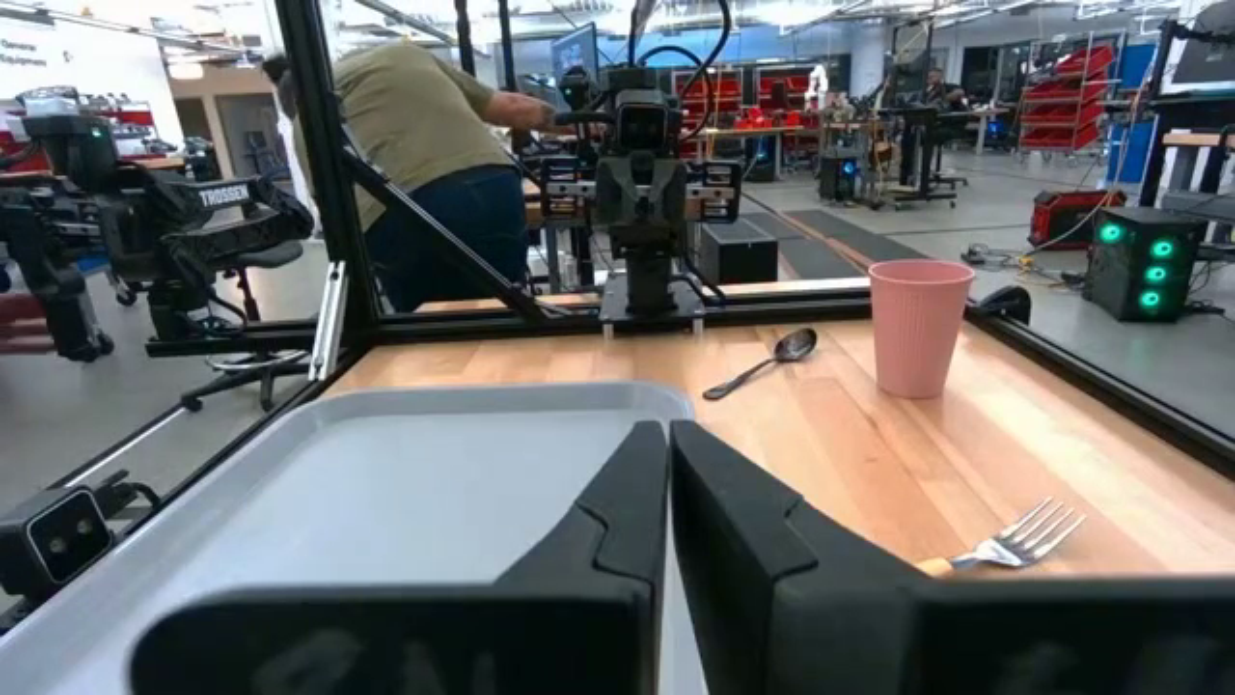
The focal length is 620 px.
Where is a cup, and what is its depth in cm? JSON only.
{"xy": [919, 288], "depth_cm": 50.5}
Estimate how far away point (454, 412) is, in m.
0.578
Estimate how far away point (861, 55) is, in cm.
522.9
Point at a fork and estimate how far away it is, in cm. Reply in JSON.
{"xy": [1017, 547], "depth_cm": 35.2}
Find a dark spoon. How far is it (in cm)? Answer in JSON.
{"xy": [795, 346], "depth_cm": 66.6}
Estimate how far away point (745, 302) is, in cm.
80.4
